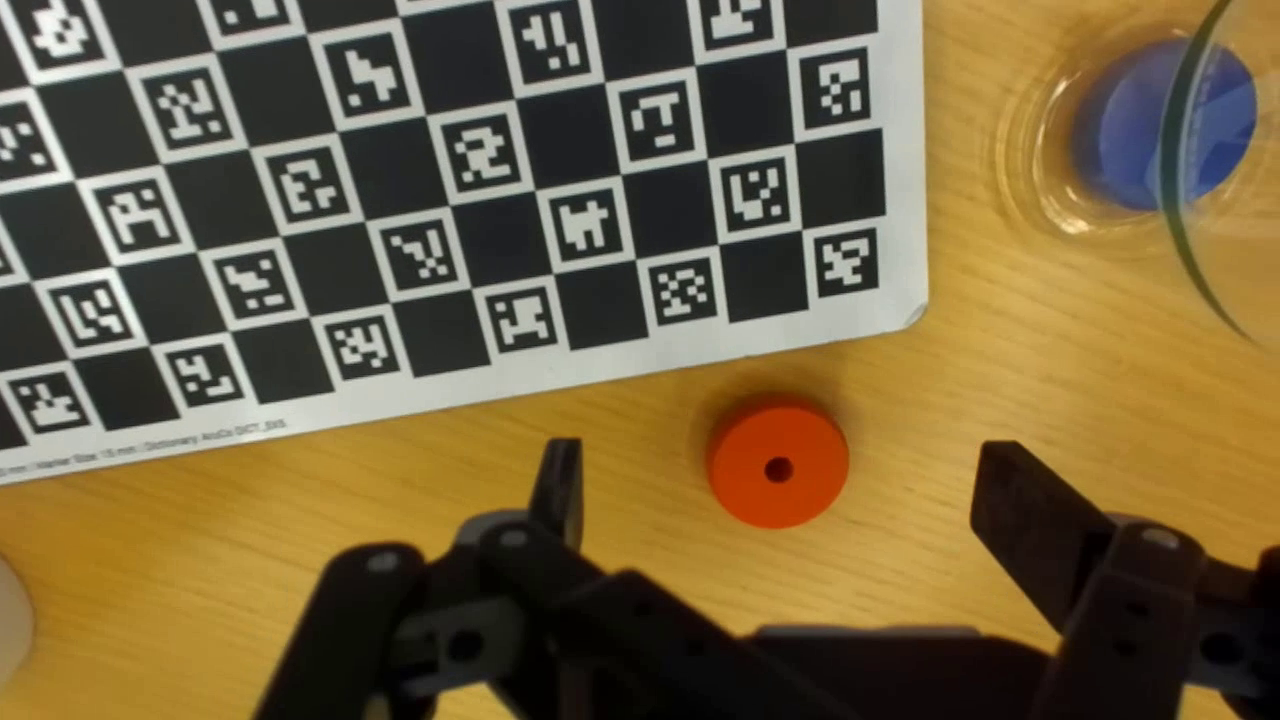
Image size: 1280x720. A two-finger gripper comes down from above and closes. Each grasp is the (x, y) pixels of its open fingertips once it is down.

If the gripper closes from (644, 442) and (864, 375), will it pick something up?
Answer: No

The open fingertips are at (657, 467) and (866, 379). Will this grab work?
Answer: No

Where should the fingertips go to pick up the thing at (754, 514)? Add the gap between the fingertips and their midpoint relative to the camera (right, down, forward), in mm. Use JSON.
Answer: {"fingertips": [[673, 501], [882, 420]], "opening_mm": 60, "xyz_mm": [36, 26, 196]}

